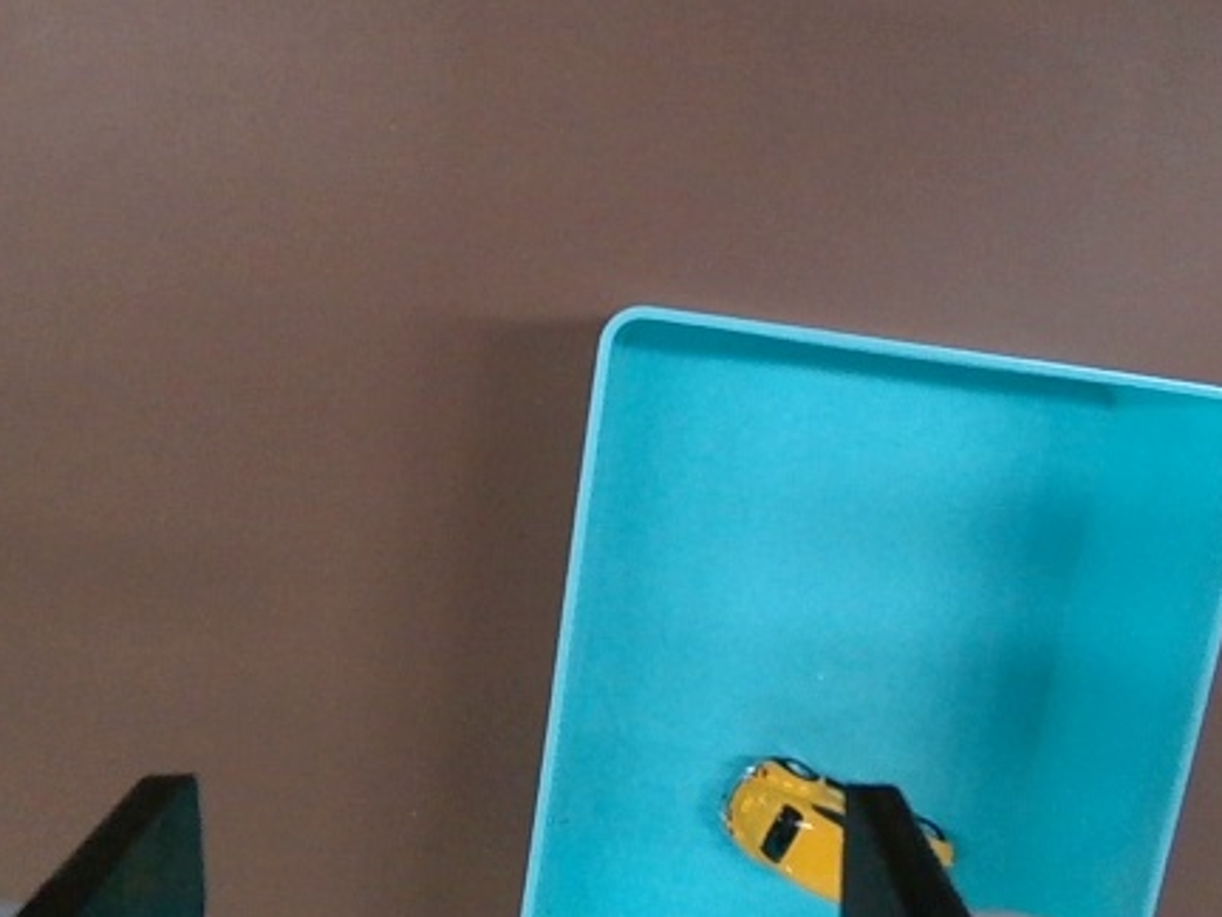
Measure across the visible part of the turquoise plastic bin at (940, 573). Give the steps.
True size ≈ 26.0 cm
Opposite edges: (555, 692), (1182, 778)
Apparent size = √((1182 - 555)² + (778 - 692)²) = 633 px
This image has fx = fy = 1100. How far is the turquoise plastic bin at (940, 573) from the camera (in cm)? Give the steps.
Distance = focal length × true size / apparent size = 1100 × 26.0 / 633 = 45.2 cm
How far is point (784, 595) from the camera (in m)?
0.500
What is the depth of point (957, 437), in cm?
48.9
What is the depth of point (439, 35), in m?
0.465
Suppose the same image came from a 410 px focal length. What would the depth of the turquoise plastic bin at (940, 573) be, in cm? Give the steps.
Distance = focal length × true size / apparent size = 410 × 26.0 / 633 = 16.8 cm
